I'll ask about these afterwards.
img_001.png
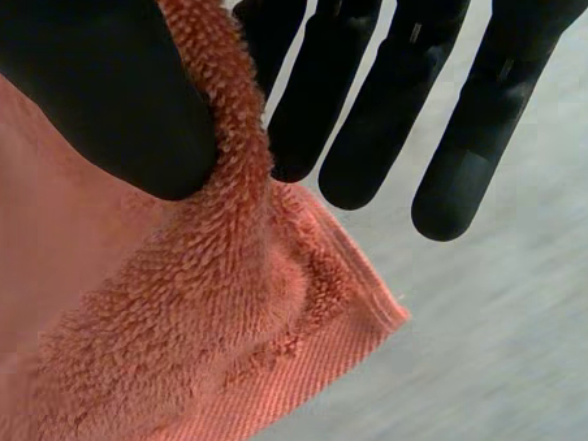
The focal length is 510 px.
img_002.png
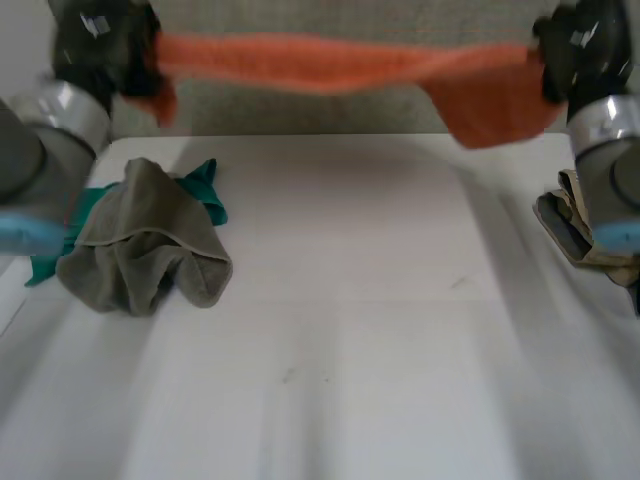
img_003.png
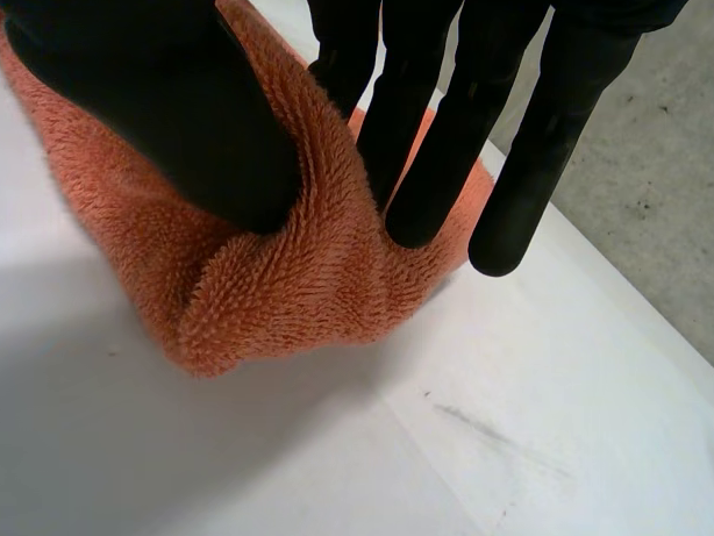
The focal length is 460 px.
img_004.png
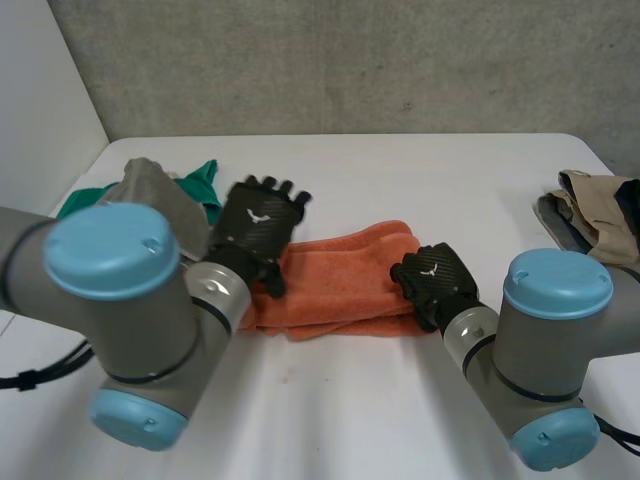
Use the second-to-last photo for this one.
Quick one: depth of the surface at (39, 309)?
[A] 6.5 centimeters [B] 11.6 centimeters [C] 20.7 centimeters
B

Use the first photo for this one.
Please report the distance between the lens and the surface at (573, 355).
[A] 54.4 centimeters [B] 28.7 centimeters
A

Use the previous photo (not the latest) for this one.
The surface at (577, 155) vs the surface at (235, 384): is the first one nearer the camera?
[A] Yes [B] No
B

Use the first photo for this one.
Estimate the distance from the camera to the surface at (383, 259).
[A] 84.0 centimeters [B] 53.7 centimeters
B

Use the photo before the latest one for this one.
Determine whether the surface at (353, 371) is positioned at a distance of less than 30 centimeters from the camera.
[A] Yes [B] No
A

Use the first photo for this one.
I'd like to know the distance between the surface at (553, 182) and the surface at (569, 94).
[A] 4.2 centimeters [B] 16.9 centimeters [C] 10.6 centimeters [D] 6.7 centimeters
C

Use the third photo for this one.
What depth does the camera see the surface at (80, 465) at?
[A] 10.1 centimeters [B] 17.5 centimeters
A

